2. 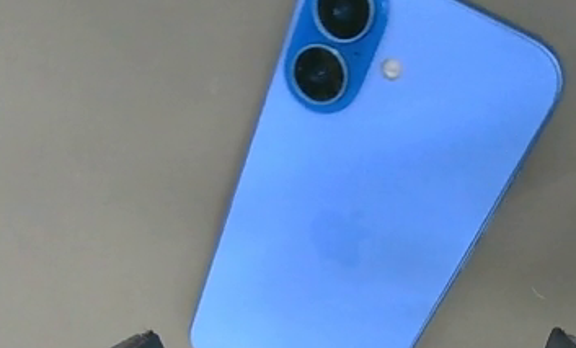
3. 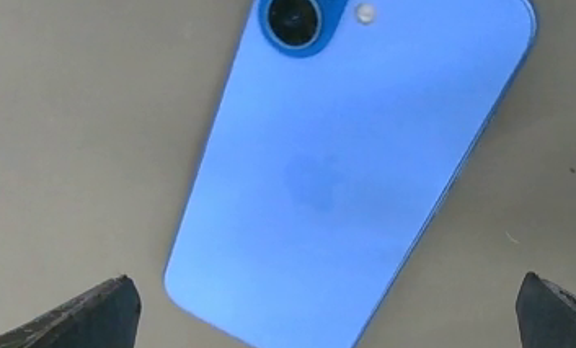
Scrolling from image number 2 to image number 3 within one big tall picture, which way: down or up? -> Down
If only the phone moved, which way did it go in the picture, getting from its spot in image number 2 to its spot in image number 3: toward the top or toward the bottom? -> Toward the top
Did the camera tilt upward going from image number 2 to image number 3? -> No
